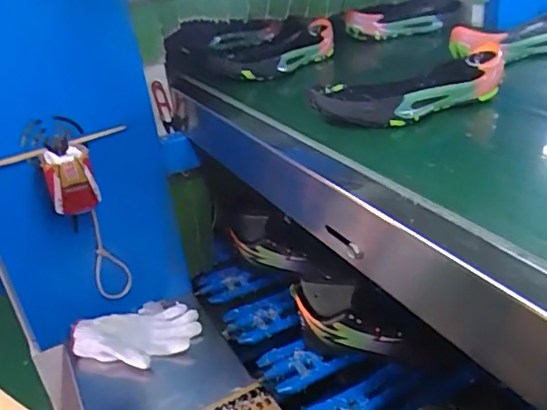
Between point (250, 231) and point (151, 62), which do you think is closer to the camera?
point (151, 62)

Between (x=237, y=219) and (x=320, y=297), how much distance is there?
0.306 meters

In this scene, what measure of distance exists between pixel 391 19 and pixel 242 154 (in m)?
0.638

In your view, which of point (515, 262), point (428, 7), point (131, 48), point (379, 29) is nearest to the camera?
point (515, 262)

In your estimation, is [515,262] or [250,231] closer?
[515,262]

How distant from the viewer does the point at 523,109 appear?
64.7cm

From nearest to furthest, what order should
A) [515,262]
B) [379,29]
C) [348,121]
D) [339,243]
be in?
[515,262] → [339,243] → [348,121] → [379,29]

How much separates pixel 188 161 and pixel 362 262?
1.729ft

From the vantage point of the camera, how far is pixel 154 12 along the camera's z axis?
2.868 feet

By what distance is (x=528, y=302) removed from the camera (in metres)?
0.323

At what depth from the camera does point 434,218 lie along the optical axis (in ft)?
1.421

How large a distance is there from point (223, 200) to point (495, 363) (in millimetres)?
756

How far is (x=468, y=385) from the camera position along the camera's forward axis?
76.8 centimetres

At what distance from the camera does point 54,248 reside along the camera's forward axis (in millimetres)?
884

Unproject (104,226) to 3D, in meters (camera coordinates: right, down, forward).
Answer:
(-0.291, 0.038, 0.927)

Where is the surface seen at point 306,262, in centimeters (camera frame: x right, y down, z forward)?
(6.4, 11.1, 101.3)

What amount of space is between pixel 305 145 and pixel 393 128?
4.45 inches

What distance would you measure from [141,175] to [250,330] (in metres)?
0.335

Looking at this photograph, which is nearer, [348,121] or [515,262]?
[515,262]

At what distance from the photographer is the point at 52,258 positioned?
35.01 inches

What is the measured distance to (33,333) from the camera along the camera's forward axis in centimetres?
92.6

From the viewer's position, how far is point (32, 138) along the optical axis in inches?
32.83

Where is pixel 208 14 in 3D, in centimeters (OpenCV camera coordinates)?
(-11.1, -32.9, 91.8)
